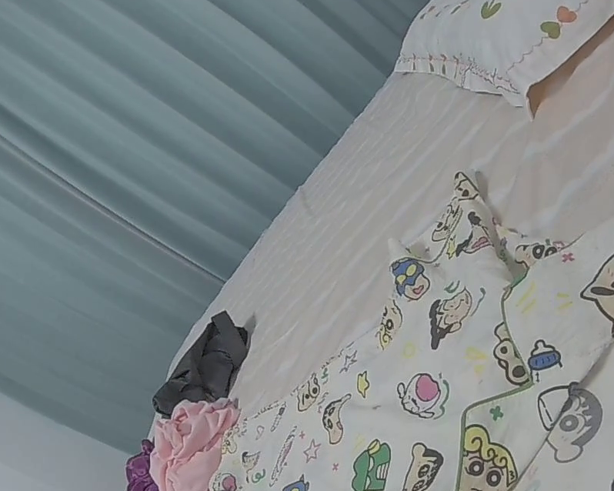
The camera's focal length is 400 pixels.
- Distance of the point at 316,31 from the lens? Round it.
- About 56 in.
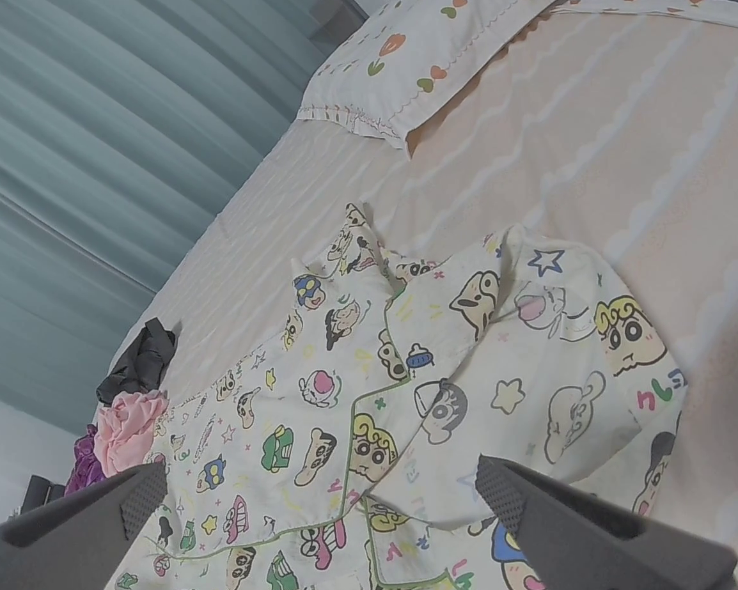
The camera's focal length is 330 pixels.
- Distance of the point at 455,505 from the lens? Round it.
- About 7 in.
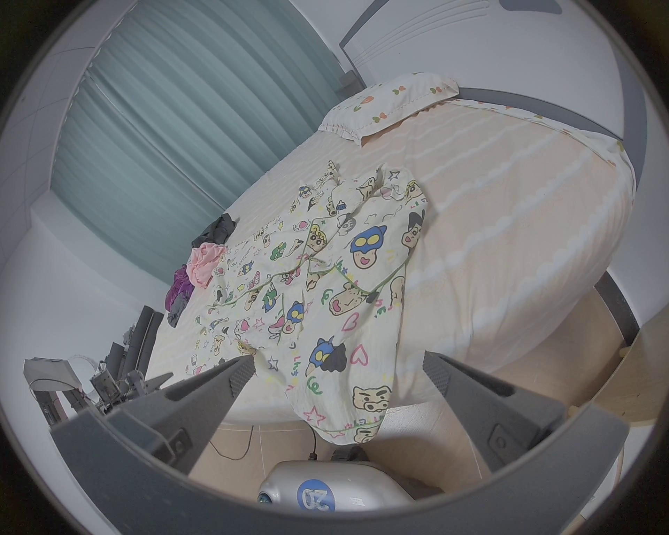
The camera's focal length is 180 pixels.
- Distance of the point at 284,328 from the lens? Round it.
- About 10 in.
